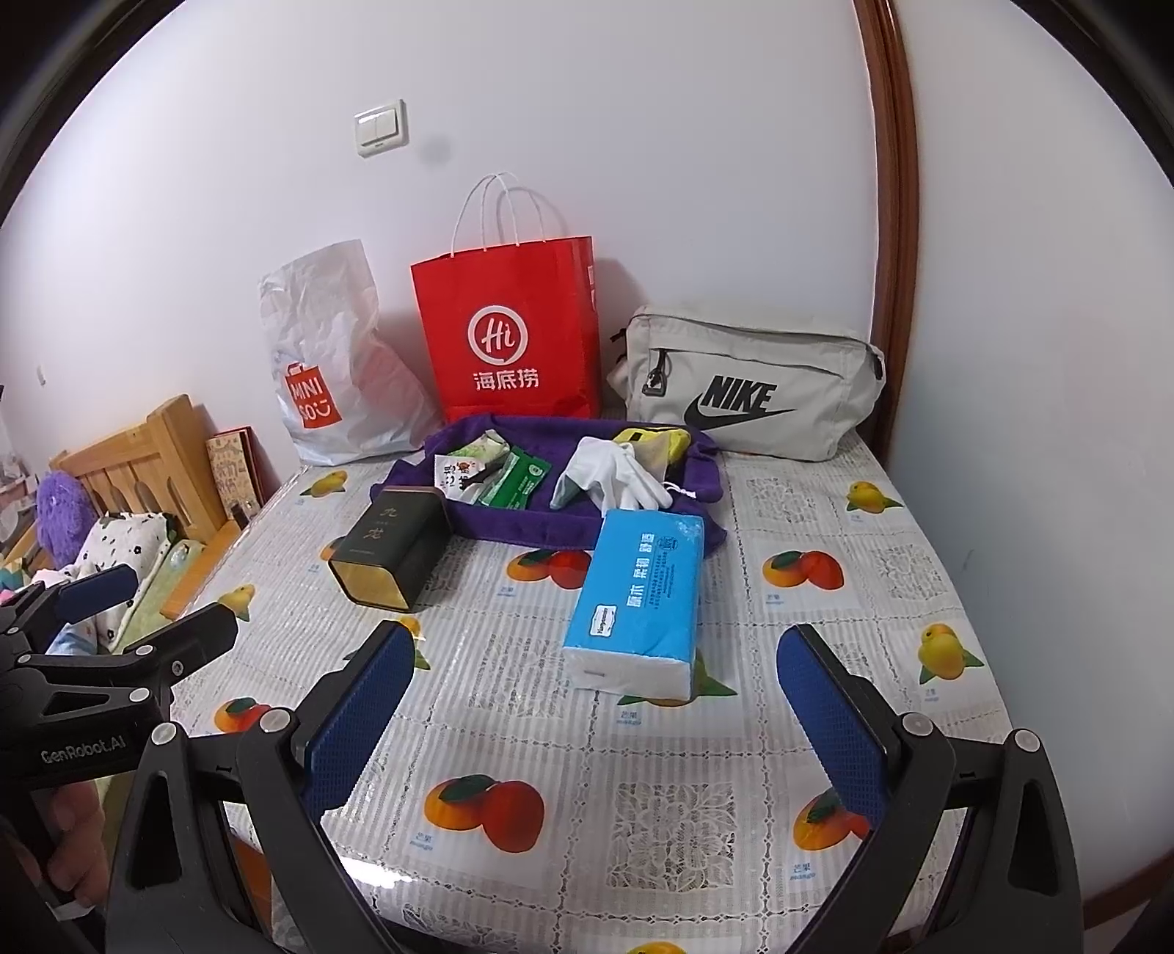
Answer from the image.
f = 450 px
Measured lengthwise in real life, which is shorter, the blue tissue pack or the grey Nike pouch?

The blue tissue pack.

Take the green packet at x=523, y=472 as the reference point: in the frame, is the blue tissue pack up or down from it?

Down.

To get the blue tissue pack over to the white Miniso bag at x=348, y=398, would it have to go right or left in the image?

Left.

If the blue tissue pack were slid to the red paper bag at x=511, y=323, which way would it move in the image, down or up?

Up.

Relative position in the image: is the grey Nike pouch right or left of the red paper bag at x=511, y=323?

Right.

With respect to the green packet, is the grey Nike pouch on the right or the left as seen in the photo?

Right.

